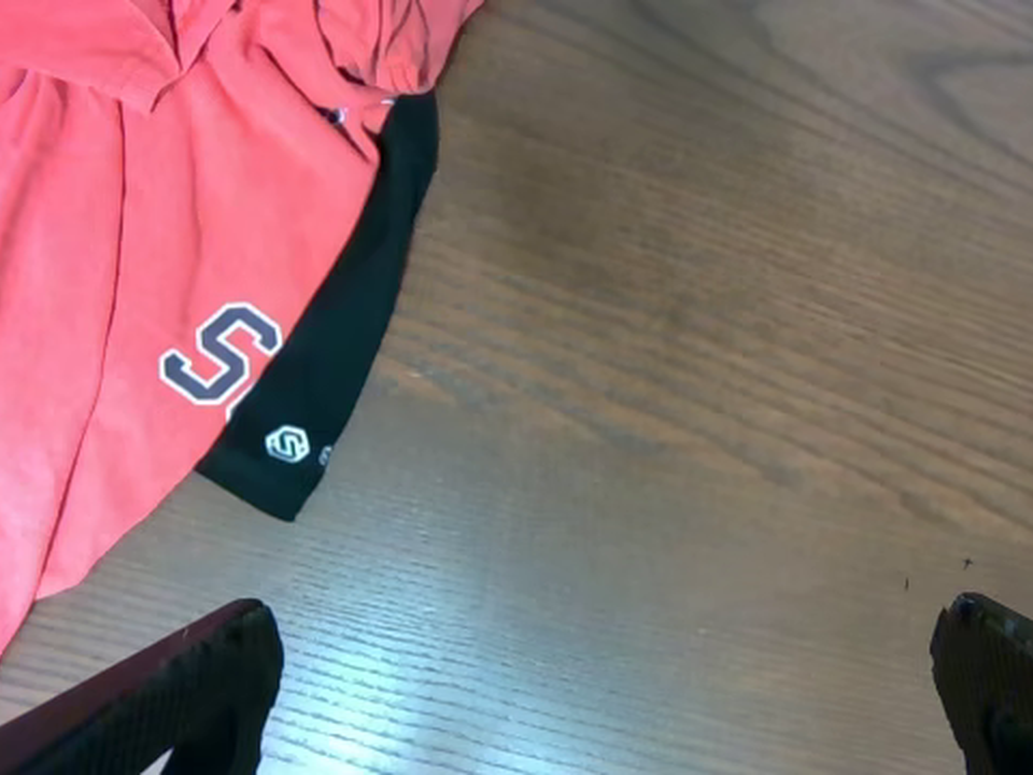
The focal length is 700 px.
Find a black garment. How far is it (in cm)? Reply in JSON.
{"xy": [272, 448], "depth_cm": 32.2}
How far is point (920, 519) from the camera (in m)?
0.383
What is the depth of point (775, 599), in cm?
36.7
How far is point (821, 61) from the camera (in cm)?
38.9
